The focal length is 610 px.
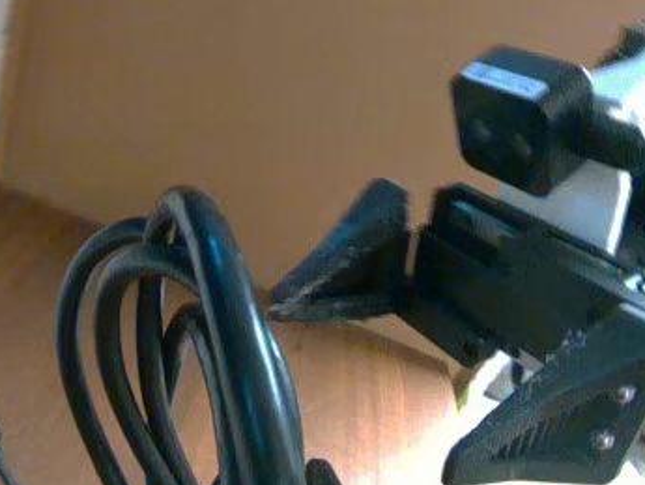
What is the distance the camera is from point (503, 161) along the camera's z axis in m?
0.230

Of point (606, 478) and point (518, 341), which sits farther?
point (518, 341)

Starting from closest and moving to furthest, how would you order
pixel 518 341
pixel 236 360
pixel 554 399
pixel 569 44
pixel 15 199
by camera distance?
1. pixel 236 360
2. pixel 554 399
3. pixel 518 341
4. pixel 569 44
5. pixel 15 199

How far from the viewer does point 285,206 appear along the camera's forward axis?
0.918 metres

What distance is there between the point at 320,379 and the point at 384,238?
61.0 centimetres

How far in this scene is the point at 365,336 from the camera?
990 millimetres

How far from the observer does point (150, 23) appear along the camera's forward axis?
32.07 inches

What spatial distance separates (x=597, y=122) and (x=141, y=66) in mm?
750

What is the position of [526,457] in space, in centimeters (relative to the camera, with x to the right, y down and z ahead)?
(6.7, 7.1, 20.0)

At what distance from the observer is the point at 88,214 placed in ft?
3.105

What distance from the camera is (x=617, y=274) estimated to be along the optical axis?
225 mm

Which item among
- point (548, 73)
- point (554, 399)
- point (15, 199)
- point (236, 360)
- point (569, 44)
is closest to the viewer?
point (236, 360)

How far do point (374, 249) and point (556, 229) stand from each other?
0.074 meters

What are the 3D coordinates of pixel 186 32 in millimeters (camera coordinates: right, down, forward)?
(-184, -279, 817)

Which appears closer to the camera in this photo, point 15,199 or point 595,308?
point 595,308

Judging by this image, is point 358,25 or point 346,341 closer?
point 358,25

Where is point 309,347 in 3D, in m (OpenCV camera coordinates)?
(-0.021, 0.157, 0.902)

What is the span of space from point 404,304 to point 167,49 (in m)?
0.657

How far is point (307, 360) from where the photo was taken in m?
0.874

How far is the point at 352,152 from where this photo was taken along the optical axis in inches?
34.37

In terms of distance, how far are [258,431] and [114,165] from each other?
90.0cm

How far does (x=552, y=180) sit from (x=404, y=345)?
0.824 metres

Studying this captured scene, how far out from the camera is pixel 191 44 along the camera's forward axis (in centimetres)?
82.2
